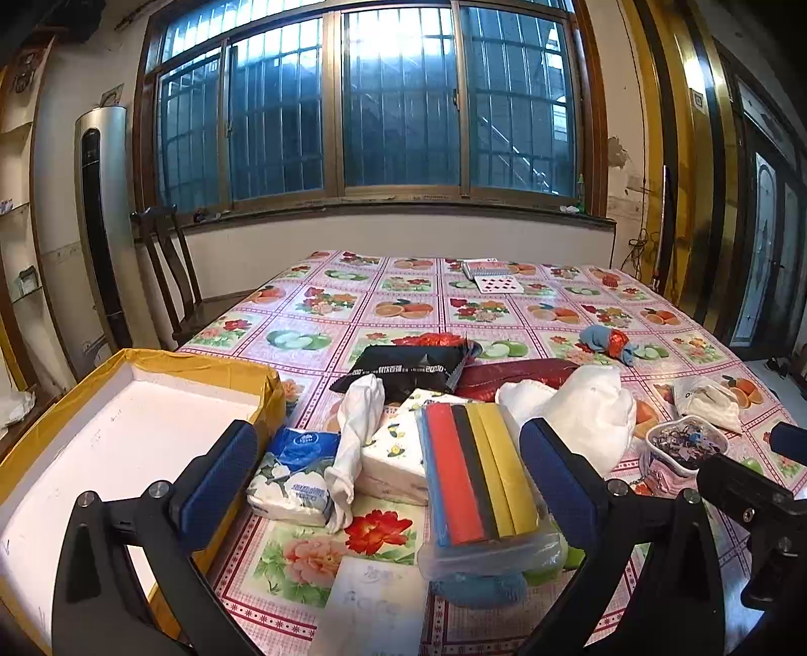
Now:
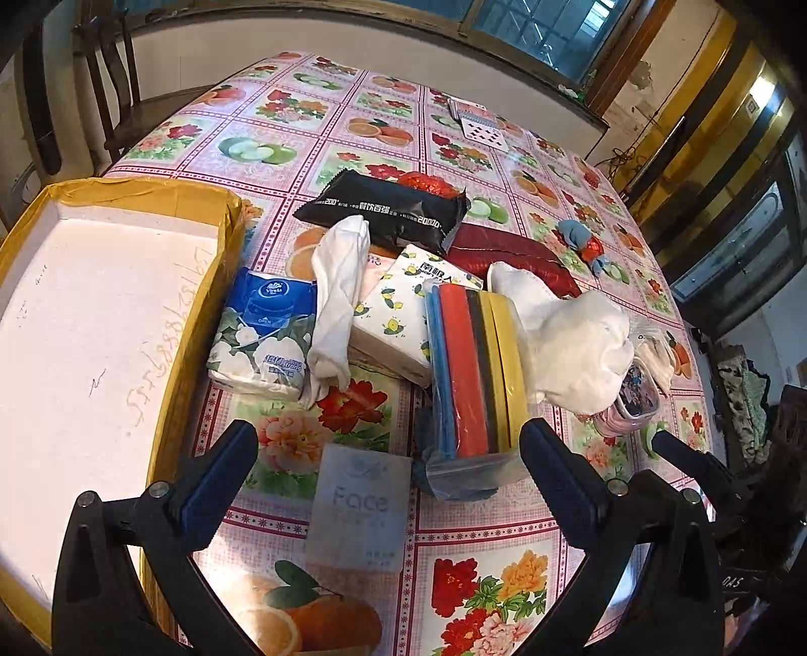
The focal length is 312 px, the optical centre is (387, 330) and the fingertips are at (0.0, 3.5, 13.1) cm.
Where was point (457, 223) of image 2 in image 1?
[461, 363]
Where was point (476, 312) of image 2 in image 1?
[462, 419]
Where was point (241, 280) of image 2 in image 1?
[280, 434]
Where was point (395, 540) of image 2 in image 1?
[407, 642]
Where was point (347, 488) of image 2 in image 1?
[358, 593]
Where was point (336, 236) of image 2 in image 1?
[350, 391]
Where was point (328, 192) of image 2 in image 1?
[354, 365]
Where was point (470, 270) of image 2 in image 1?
[478, 398]
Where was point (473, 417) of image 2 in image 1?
[464, 505]
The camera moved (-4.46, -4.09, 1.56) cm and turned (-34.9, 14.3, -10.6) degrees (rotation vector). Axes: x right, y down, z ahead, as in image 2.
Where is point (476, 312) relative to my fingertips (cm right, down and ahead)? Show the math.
Same point in image 1: (462, 419)
Lens distortion: small
Without the rotation = (462, 419) rotated by (34.9, -14.3, 10.6) degrees = (382, 228)
Parallax in x = 382 − 476 = -94 px
Pixels from centre = 382 − 387 = -5 px
Depth = (focal length × move right − pixels from centre × move ahead) ÷ parallax = (312 × (-4.46) − (-5) × 1.56) ÷ (-94) = (-1391.52 − (-7.8)) ÷ (-94) = -1383.72 ÷ (-94) = 14.7 cm
Right of the camera = (x − centre x) × depth ÷ focal length = (476 − 387) × 14.7 ÷ 312 = 4.2 cm
Down from the camera = (y − centre y) × depth ÷ focal length = (312 − 330) × 14.7 ÷ 312 = -0.8 cm
Offset = (right, down, depth) − fingertips = (4.2, -0.8, 14.7) − (0.0, 3.5, 13.1) = (4.2, -4.3, 1.6) cm
Would closing now pinch that exact spot? no
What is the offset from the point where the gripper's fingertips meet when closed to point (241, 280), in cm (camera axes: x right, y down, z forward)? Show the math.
Same point in image 1: (280, 434)
Lens distortion: too large to triangulate
Depth by eye ≈ 17.3 cm
Right of the camera ≈ -8.9 cm
Down from the camera ≈ -3.0 cm
Offset = (right, down, depth) − fingertips = (-8.9, -3.0, 17.3) − (0.0, 3.5, 13.1) = (-8.9, -6.5, 4.2) cm
Would closing now pinch that exact spot? no
